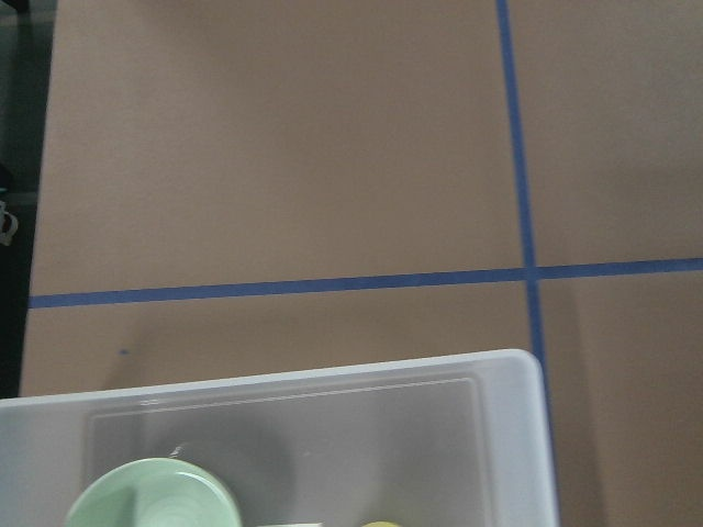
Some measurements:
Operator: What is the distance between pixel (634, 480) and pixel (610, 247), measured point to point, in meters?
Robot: About 0.177 m.
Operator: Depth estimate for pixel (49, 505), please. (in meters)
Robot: About 0.372 m.
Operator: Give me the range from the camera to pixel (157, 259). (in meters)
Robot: Looks like 0.417 m.
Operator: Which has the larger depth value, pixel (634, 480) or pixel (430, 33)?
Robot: Pixel (430, 33) is the more distant one.
